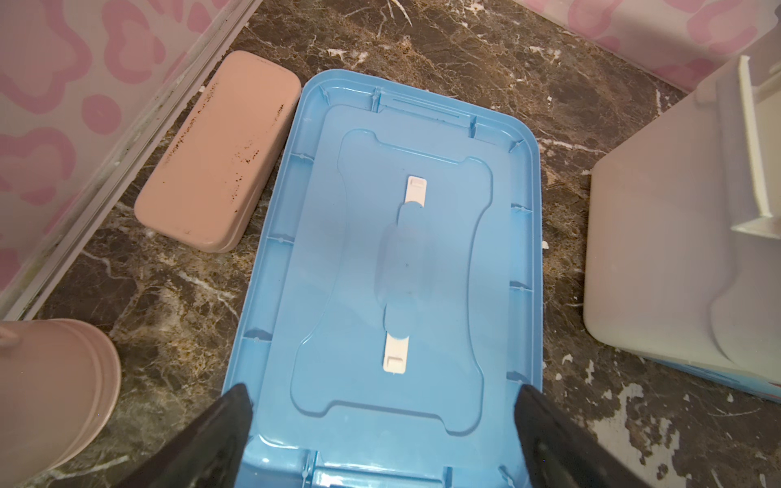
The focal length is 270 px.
Taking the gripper as zero, is the lid at <316, 253>'s sideways error toward the camera's right or left?

left

Stitching this image onto the right end of a panorama, would the pink case at <220, 147> sit nearer the stitch line than the far edge?

yes

